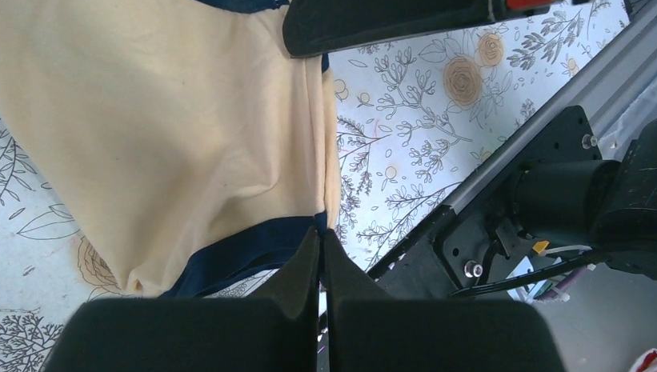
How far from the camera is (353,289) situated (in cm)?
8.3

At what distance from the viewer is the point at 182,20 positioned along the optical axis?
0.175 m

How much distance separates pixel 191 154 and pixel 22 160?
77 mm

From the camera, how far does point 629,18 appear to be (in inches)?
13.95

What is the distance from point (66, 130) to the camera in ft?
0.526

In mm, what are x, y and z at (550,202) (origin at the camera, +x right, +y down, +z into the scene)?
(159, 11, 244)

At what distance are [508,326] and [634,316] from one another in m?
0.482

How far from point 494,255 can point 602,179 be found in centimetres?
9.2

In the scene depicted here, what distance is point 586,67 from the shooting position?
0.330 meters

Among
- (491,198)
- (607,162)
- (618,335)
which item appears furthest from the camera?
(618,335)

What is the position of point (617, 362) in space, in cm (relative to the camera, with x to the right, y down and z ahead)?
(30.8, 18.9, 36.0)

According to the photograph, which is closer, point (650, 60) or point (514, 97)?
point (514, 97)

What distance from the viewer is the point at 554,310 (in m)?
0.317

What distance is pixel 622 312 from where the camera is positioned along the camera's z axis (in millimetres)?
361

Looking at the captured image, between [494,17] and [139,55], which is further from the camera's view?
[139,55]

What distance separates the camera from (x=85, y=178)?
6.49 inches

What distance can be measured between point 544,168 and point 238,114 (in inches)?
9.08

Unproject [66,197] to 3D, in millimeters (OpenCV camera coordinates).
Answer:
(-126, 5, 164)

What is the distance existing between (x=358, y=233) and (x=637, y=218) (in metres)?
0.154

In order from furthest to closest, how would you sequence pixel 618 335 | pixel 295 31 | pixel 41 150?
pixel 618 335 > pixel 41 150 > pixel 295 31

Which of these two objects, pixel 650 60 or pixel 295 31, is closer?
pixel 295 31

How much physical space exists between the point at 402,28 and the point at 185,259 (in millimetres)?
143

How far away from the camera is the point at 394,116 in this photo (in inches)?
9.61
